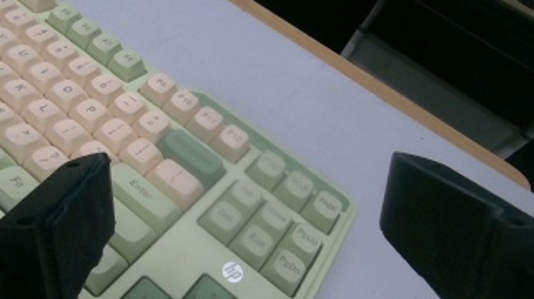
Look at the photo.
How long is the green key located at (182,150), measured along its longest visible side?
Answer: 0.037 metres.
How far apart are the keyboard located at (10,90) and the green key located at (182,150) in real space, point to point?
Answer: 0.094 metres.
